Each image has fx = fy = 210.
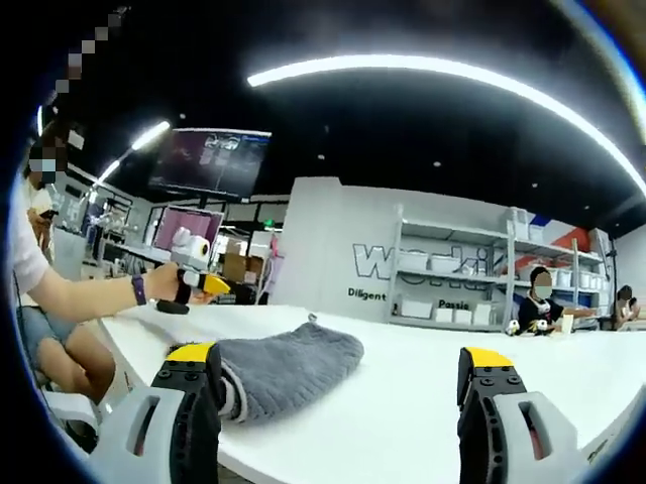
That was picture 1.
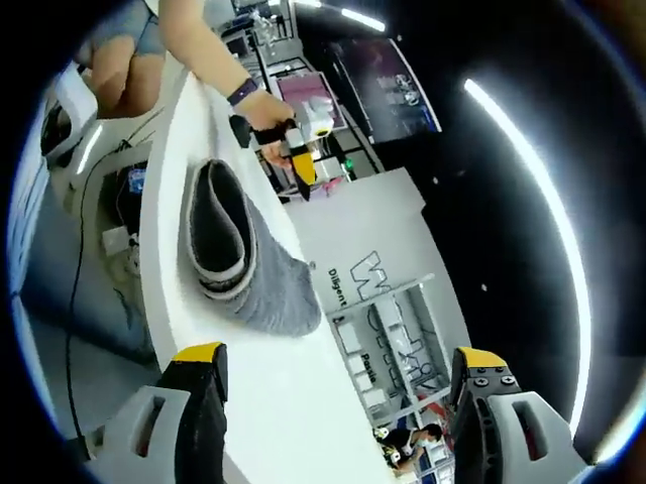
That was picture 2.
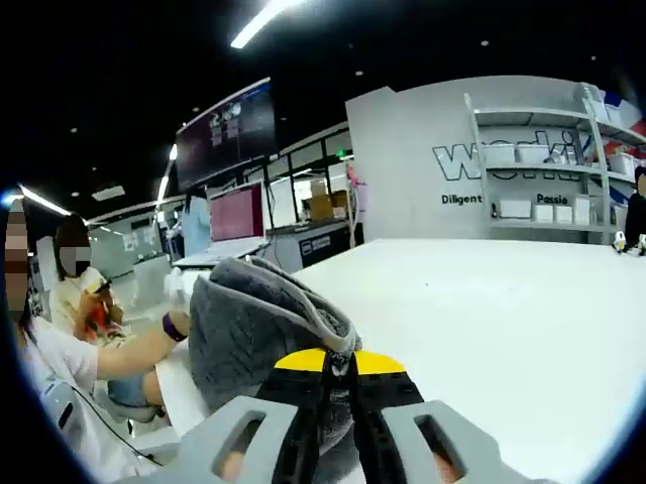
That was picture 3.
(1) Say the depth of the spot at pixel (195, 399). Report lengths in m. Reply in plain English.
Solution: Maybe 0.21 meters.
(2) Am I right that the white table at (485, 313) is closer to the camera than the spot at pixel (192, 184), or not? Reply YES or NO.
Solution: YES.
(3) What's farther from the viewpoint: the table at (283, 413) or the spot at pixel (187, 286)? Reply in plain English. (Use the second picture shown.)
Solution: It would be the table at (283, 413).
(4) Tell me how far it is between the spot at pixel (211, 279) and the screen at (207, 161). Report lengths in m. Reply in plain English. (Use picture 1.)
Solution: It comes to 0.73 meters.
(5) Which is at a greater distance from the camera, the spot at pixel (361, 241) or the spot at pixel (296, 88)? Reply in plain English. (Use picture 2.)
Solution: The spot at pixel (361, 241) is farther.
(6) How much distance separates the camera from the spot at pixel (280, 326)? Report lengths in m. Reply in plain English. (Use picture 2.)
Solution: Maybe 0.24 meters.
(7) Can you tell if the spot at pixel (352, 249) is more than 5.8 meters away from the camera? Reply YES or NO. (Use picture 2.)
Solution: NO.
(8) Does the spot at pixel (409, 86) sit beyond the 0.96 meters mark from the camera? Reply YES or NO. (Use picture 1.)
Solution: YES.
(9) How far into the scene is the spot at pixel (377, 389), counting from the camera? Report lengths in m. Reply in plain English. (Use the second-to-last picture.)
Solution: 2.24 meters from the camera.
